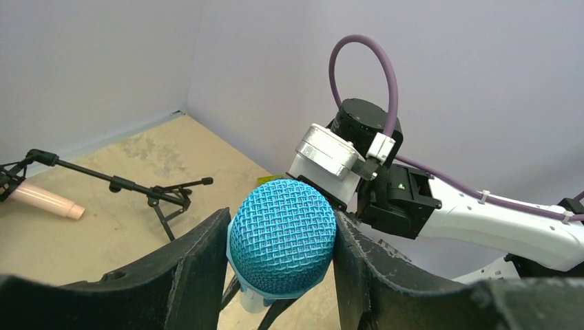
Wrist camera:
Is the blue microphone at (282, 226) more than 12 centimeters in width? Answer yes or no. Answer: No
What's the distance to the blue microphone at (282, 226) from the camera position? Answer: About 121 millimeters
